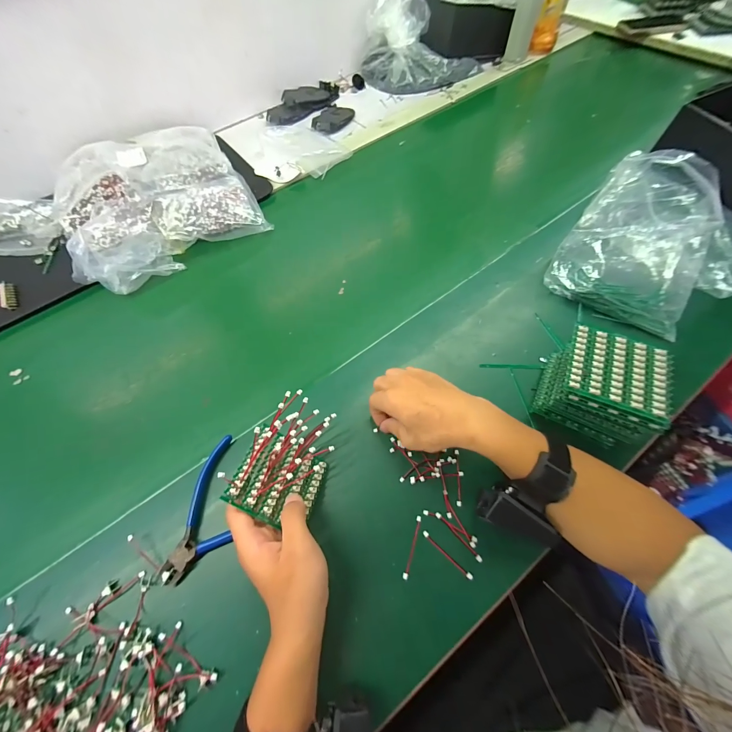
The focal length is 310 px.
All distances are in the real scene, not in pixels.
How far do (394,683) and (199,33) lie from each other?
1.113 m

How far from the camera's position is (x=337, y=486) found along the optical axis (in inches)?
13.72

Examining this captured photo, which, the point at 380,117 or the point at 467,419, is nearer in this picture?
the point at 467,419

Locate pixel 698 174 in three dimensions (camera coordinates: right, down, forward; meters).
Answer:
(0.408, -0.235, 0.379)

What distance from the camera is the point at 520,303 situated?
1.439 feet

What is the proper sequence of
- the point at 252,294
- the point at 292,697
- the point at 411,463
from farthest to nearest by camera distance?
the point at 252,294 → the point at 411,463 → the point at 292,697

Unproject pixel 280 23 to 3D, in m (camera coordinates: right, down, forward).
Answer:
(-0.193, -0.767, 0.693)

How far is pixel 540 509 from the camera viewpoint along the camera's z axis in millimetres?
279

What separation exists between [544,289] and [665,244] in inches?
6.99

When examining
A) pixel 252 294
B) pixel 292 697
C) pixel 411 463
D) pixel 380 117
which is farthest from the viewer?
pixel 380 117

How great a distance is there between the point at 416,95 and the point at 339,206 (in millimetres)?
357

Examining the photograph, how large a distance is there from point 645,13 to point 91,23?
129.0cm

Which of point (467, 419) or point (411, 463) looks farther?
point (411, 463)

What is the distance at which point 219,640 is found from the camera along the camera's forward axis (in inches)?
11.66

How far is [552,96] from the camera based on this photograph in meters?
1.028

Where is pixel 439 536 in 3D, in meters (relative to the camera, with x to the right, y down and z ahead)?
(0.076, 0.176, 0.320)

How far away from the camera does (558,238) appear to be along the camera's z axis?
455mm

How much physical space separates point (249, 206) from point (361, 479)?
0.490 metres

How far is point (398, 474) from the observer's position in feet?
1.134

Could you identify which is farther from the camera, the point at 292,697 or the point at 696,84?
the point at 696,84

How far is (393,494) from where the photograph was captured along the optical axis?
339mm

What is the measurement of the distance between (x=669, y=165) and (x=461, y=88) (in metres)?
0.566

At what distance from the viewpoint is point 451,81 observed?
0.748 metres
